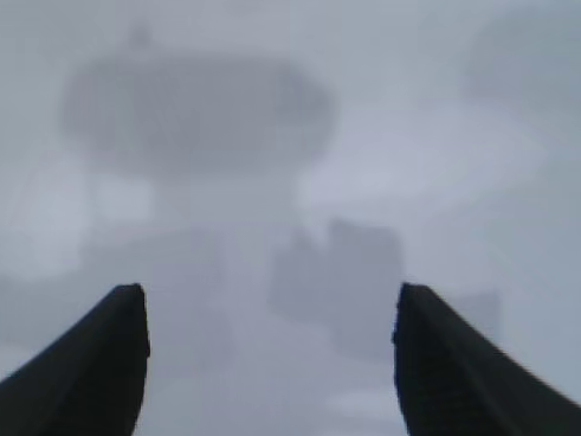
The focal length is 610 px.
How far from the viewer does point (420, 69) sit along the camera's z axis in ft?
0.670

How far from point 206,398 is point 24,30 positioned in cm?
14.5

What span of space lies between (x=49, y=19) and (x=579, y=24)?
17.8 cm

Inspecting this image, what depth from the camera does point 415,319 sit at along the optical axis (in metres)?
0.111

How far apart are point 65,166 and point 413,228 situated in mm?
124

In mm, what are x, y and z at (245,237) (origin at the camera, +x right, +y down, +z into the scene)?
(-16, 7, 214)

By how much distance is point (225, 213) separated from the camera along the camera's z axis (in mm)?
213

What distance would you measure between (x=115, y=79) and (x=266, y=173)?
2.45 inches

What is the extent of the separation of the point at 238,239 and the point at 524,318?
10.0 centimetres

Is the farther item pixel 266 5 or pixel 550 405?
pixel 266 5

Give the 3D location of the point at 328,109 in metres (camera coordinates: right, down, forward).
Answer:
(0.013, -0.037, 0.207)

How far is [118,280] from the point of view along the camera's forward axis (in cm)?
21.9

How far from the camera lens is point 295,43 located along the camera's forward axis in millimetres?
206

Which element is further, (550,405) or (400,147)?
(400,147)

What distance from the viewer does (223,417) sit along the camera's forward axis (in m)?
0.221

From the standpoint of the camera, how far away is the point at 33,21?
21.0 cm

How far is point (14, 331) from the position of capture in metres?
0.223

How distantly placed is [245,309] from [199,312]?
17 mm

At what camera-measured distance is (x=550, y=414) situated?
8.0 centimetres

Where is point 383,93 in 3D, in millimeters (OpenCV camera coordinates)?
(32, -42, 206)
